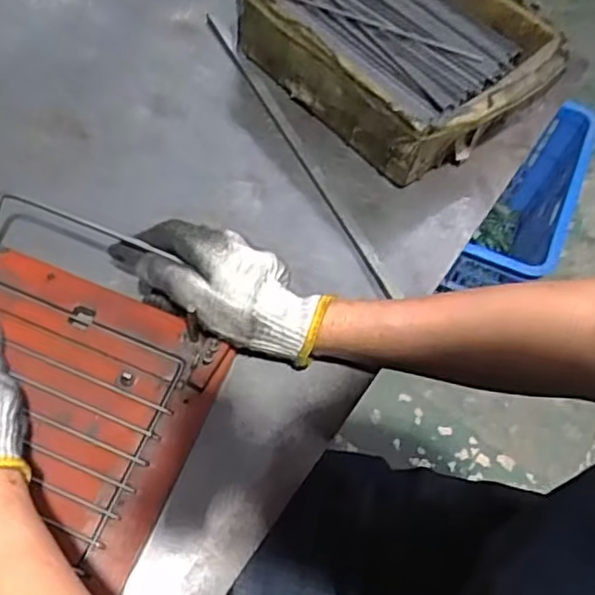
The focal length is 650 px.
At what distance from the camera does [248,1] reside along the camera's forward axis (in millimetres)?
596

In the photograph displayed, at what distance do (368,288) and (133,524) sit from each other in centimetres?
25.9

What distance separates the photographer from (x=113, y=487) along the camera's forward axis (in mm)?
417

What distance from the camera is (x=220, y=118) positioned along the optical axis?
613 millimetres

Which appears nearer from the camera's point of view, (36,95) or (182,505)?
(182,505)

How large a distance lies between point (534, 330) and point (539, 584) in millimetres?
173

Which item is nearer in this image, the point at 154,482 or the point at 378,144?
the point at 154,482

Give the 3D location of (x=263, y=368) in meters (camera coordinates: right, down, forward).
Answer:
(-0.026, 0.054, 0.488)

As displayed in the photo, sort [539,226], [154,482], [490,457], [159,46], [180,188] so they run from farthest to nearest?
[539,226]
[490,457]
[159,46]
[180,188]
[154,482]

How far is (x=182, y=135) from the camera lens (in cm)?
59.9

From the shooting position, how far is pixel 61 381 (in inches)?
17.71

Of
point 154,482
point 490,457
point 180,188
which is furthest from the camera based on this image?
point 490,457

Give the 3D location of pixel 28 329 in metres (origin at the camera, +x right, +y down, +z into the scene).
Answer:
(-0.199, 0.023, 0.465)

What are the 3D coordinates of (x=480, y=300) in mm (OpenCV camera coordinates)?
(118, 3, 442)

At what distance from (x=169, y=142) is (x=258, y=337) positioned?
0.234 metres

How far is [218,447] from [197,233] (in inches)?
5.98

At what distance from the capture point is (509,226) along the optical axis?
55.52 inches

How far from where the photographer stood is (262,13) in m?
0.586

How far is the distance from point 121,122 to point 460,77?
0.296 meters

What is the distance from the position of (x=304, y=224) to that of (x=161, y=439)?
8.68 inches

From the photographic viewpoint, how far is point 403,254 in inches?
21.80

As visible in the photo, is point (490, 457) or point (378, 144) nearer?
point (378, 144)

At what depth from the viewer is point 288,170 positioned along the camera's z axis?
0.580 m
